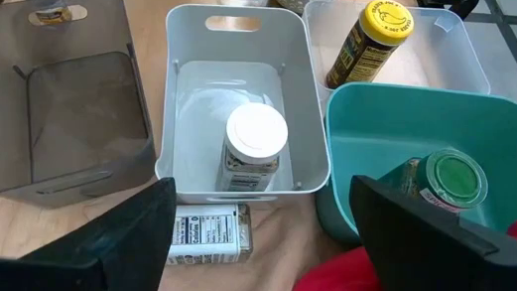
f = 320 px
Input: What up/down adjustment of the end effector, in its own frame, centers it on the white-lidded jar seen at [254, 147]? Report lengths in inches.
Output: Down by 1 inch
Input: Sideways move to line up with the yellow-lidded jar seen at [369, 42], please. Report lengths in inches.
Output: Right by 5 inches
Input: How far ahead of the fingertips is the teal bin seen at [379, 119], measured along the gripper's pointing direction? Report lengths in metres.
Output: 0.23 metres
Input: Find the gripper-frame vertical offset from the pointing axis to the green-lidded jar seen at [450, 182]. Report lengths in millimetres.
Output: Down by 52 millimetres
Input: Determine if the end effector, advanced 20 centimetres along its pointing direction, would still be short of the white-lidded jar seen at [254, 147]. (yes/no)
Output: No
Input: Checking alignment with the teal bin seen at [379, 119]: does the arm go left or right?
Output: Right
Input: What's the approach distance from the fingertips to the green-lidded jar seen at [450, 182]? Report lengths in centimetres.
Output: 11 centimetres
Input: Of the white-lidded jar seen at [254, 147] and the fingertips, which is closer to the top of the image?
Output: The white-lidded jar seen at [254, 147]
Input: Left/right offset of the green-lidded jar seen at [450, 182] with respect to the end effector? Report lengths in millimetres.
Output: Right by 147 millimetres
